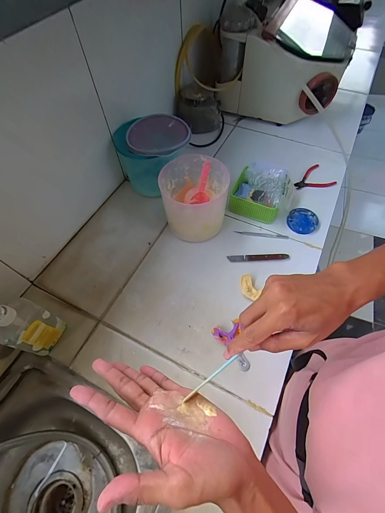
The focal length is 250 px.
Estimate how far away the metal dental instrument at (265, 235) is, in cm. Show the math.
Edge pixels: (235, 233), (288, 237)
Actual size across the line of sight ≈ 14.1 cm
Size in pixels = √((288 - 235)² + (237 - 233)²) = 53 px
Depth = focal length · actual size / size in pixels = 250 · 14.1 / 53 = 66.5 cm
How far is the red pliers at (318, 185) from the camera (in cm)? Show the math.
Edge pixels: (294, 183), (337, 183)
Actual size across the line of sight ≈ 12.9 cm
Size in pixels = 337 - 294 = 43 px
Depth = focal length · actual size / size in pixels = 250 · 12.9 / 43 = 75.0 cm
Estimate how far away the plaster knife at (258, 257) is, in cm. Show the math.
Edge pixels: (227, 259), (289, 256)
Actual size across the line of sight ≈ 15.4 cm
Size in pixels = √((289 - 227)² + (259 - 256)²) = 62 px
Depth = focal length · actual size / size in pixels = 250 · 15.4 / 62 = 62.1 cm
